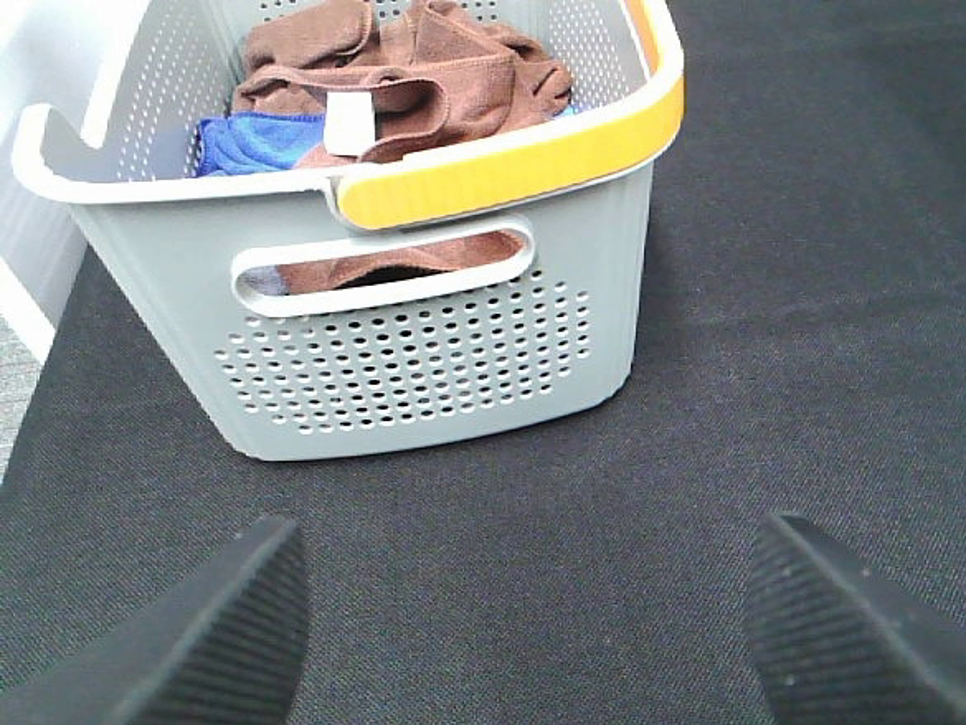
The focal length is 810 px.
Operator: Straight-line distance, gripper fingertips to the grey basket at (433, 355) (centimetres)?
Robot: 26.3 cm
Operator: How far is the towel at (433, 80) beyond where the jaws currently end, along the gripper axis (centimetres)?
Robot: 39.1 cm
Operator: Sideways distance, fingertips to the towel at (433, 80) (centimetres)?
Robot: left 4.7 cm
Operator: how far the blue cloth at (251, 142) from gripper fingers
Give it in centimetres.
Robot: 44.2 cm
